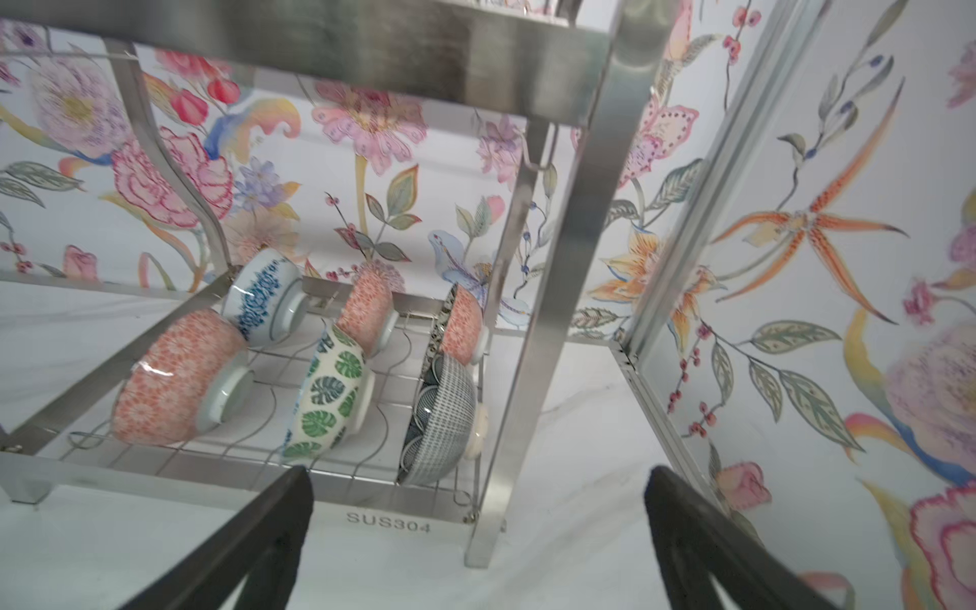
Input: Quick sanity check: is the blue floral bowl @ 266,303 closer than 16 centimetres to the end effector tips?
Output: no
